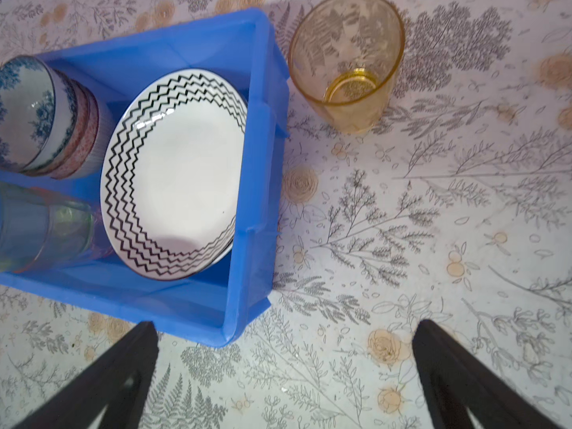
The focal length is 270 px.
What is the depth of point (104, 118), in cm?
32.1
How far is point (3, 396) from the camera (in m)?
0.39
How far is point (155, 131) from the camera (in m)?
0.33
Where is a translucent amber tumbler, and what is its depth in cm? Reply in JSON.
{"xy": [346, 75], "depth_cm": 28.3}
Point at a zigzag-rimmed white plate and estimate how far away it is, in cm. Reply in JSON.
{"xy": [169, 180], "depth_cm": 31.5}
